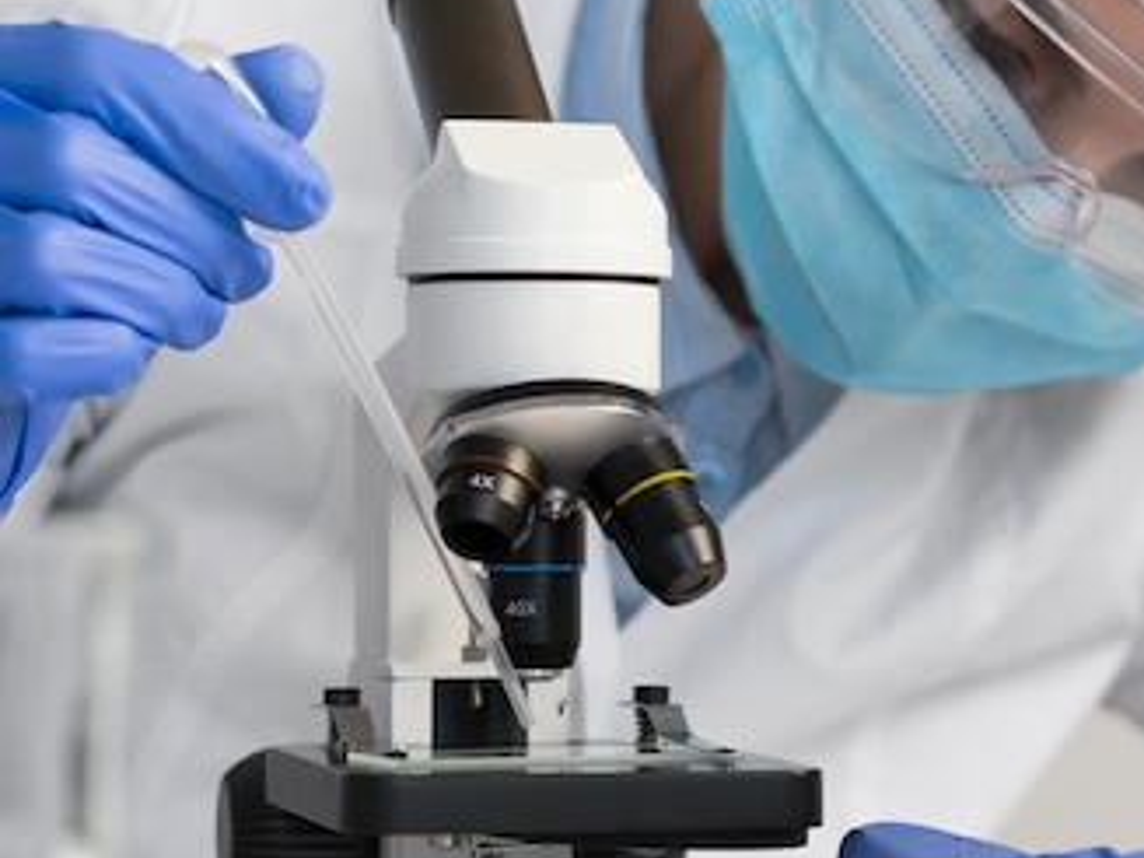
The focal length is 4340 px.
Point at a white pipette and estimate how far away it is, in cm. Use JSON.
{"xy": [379, 407], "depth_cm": 111.0}
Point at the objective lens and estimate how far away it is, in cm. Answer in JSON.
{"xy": [659, 520], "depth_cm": 105.1}
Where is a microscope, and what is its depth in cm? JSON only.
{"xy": [516, 814], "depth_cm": 103.7}
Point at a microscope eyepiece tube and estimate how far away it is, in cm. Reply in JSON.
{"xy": [463, 33], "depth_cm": 116.7}
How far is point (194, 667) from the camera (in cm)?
141.6
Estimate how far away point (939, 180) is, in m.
1.332
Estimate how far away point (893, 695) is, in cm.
149.5
